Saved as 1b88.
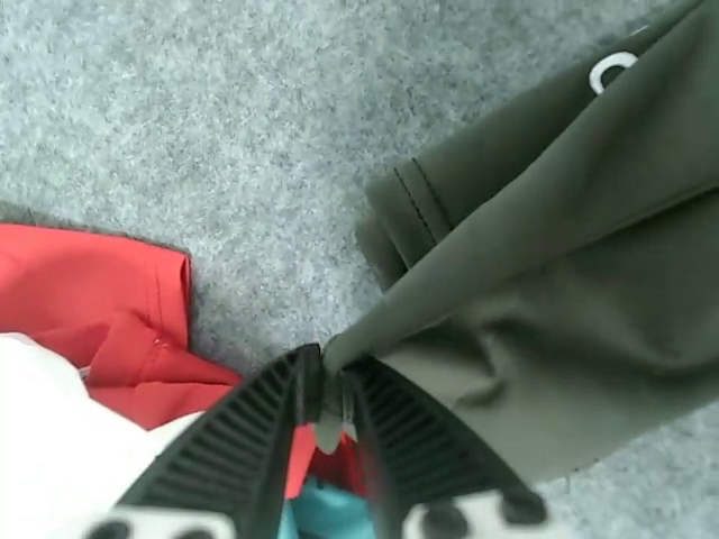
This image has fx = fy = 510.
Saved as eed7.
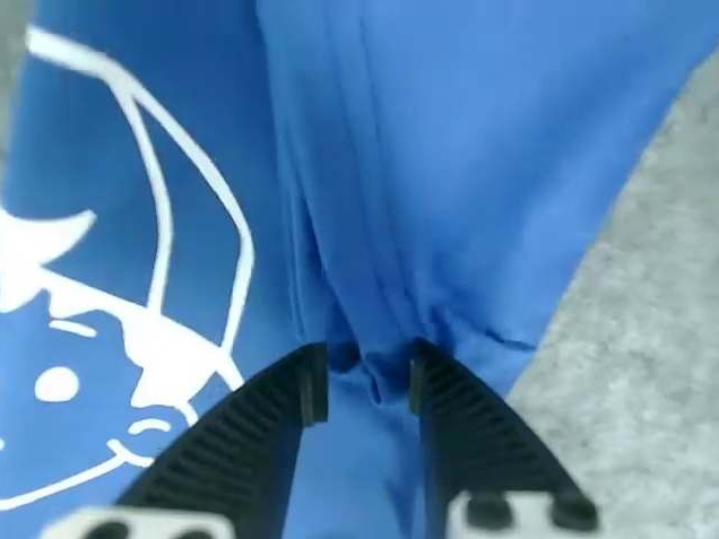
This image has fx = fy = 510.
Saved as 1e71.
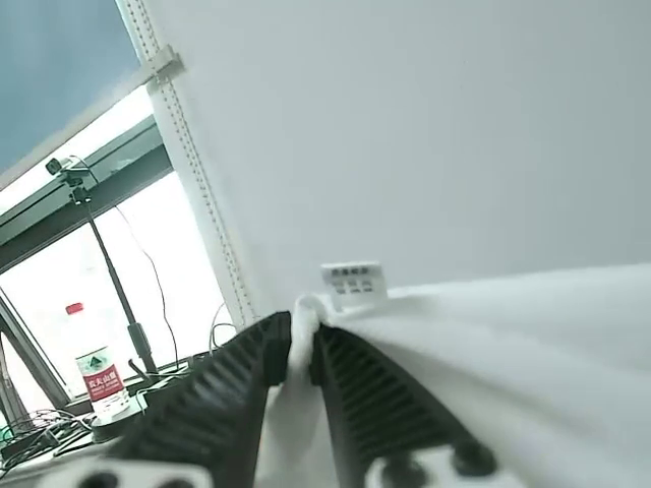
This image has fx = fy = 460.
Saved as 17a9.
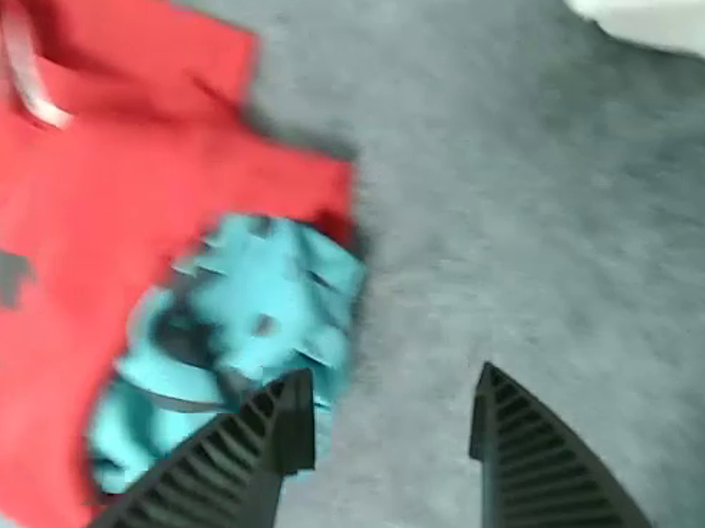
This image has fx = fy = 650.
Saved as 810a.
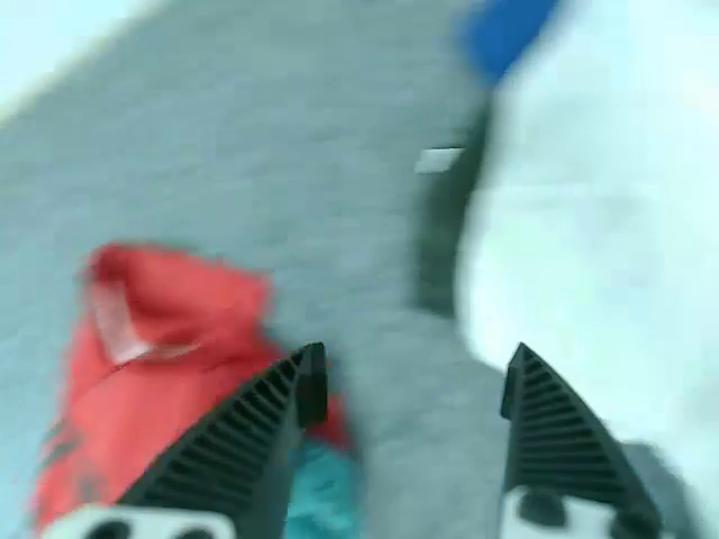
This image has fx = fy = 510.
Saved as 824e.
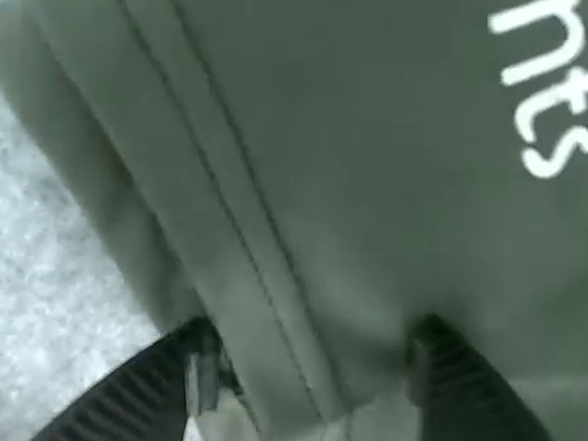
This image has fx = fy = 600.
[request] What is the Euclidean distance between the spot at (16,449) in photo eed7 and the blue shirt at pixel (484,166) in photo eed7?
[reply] 14.5 cm
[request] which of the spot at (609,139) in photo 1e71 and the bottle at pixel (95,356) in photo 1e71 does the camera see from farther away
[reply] the bottle at pixel (95,356) in photo 1e71
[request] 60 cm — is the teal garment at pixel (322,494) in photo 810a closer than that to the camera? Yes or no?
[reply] yes
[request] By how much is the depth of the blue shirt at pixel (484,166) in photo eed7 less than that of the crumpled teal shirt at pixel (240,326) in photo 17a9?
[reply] 12.6 cm
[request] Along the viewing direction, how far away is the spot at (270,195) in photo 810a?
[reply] 33.1 cm
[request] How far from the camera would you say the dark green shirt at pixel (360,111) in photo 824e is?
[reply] 10.3 cm
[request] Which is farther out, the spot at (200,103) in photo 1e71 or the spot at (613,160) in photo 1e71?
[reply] the spot at (200,103) in photo 1e71
